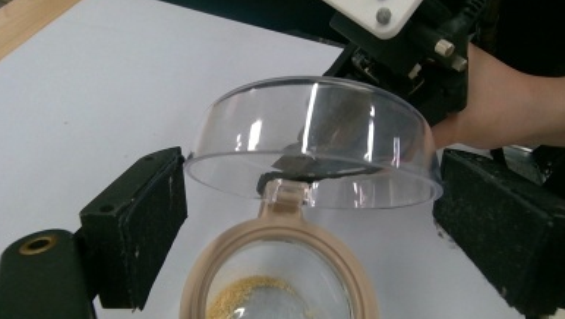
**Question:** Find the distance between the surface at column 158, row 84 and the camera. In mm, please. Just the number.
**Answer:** 322

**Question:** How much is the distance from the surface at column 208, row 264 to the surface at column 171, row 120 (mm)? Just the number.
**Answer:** 198

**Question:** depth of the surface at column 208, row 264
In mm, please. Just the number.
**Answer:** 131

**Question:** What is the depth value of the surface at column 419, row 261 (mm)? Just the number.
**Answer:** 253

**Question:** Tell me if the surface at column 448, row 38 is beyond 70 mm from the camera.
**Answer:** yes

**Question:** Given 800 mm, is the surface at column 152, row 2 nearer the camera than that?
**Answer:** yes

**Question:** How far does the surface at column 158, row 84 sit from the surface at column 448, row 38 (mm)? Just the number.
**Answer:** 274

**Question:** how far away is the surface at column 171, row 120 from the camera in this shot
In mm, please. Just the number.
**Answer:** 297

